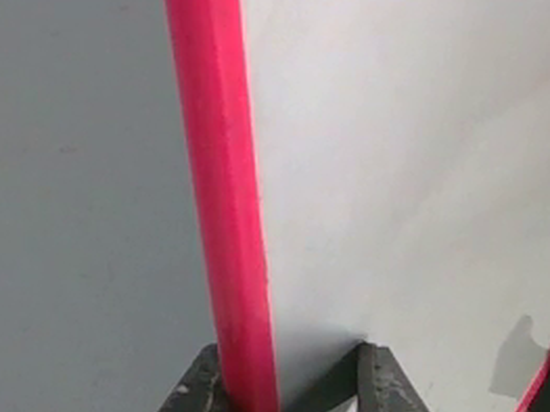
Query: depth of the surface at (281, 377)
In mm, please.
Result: 127 mm.
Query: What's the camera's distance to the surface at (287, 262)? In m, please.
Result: 0.118 m.
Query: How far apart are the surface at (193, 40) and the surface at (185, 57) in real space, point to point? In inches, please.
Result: 0.1 in.
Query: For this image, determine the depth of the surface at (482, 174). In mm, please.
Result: 176 mm.
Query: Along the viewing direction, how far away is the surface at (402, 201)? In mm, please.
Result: 146 mm.
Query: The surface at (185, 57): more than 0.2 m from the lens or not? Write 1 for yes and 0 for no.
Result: 0
